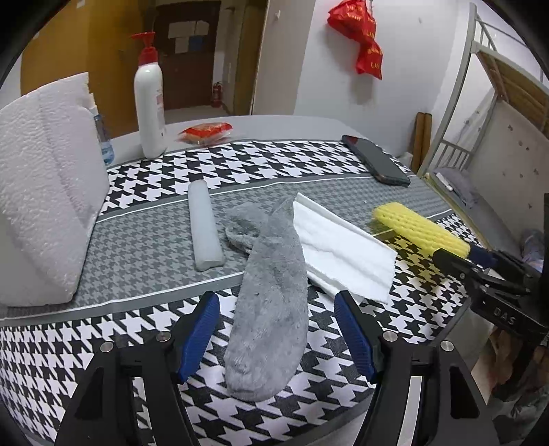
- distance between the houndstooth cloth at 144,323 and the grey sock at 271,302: 0.09 metres.
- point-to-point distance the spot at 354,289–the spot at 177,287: 0.13 metres.
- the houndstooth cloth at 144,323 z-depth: 0.12 metres.
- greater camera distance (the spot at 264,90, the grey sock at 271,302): The spot at 264,90.
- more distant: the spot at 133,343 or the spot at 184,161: The spot at 184,161.
